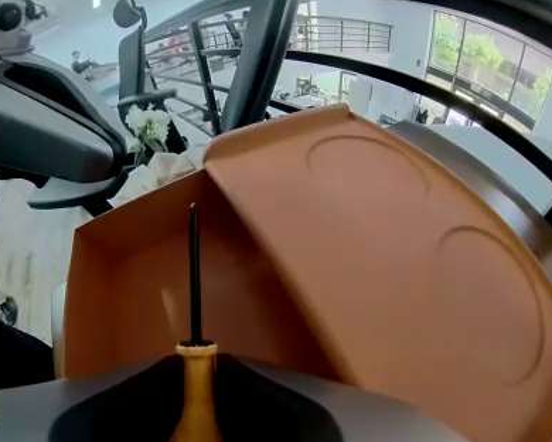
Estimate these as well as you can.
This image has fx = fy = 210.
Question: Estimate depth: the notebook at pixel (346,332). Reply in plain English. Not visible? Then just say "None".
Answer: None

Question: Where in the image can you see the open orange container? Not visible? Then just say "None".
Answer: (126,288)

